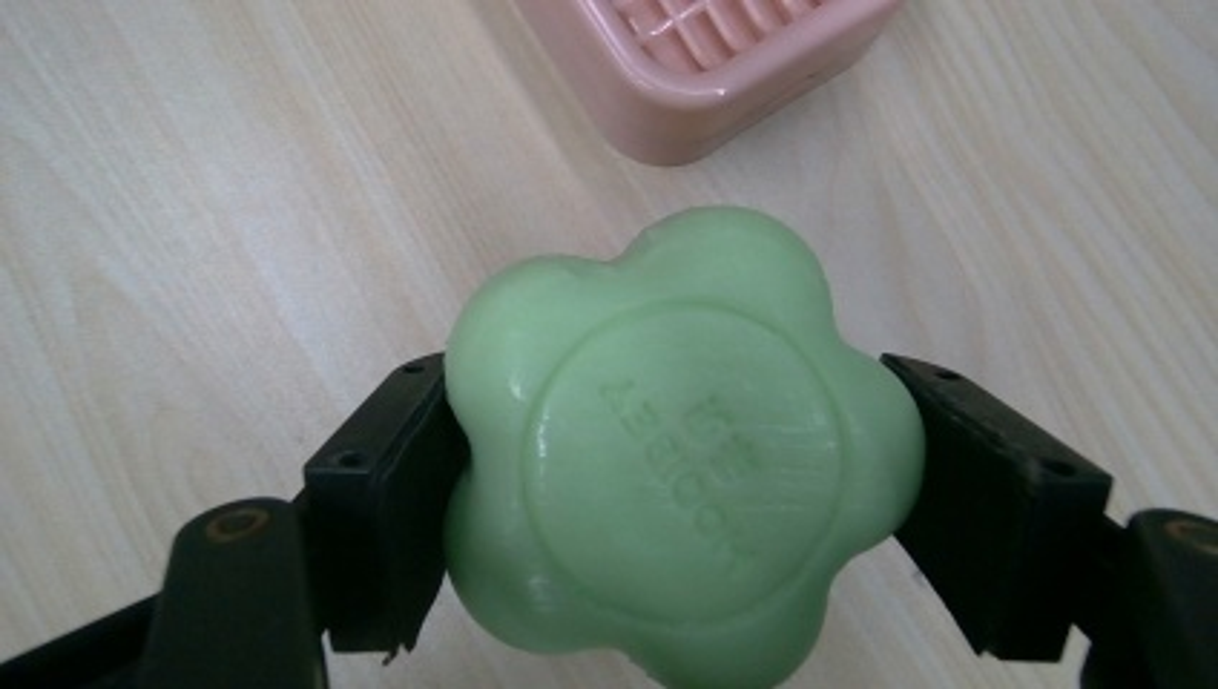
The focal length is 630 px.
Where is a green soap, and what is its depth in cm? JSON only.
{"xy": [696, 437], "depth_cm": 6.8}
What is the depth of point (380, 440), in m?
0.070
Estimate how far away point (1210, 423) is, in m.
0.173
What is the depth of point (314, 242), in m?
0.155
